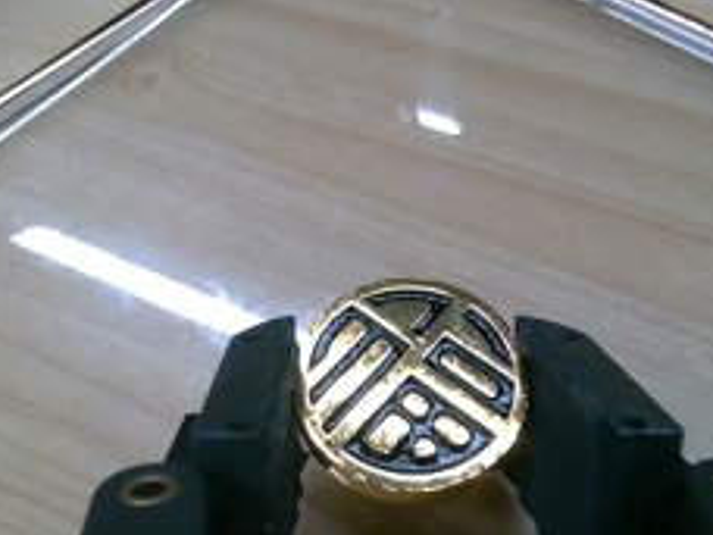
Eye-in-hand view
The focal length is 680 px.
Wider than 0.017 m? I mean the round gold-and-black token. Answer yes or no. yes
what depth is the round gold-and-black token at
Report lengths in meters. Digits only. 0.087
